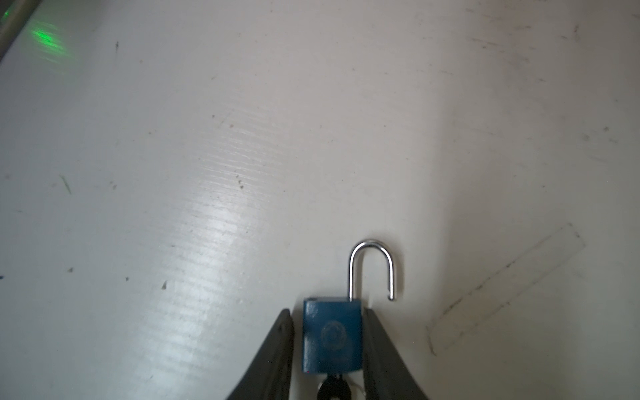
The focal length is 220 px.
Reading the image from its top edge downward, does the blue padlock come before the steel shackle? no
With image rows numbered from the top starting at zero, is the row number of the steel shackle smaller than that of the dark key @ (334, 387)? yes
